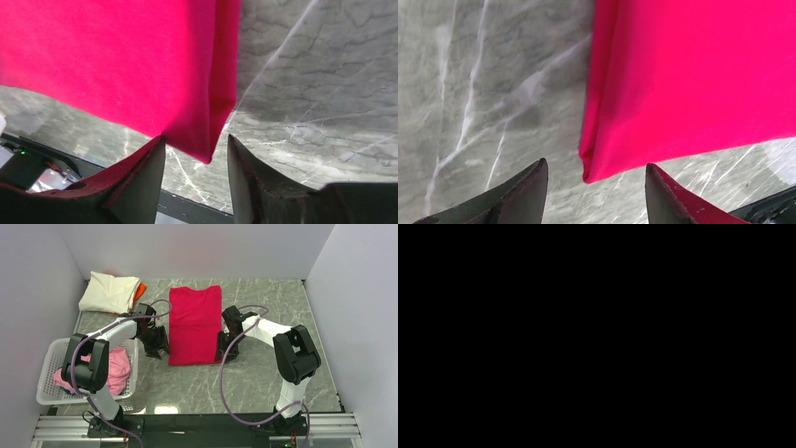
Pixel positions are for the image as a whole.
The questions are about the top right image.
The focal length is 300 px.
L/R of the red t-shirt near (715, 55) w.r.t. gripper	right
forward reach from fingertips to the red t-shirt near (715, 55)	2.4 inches
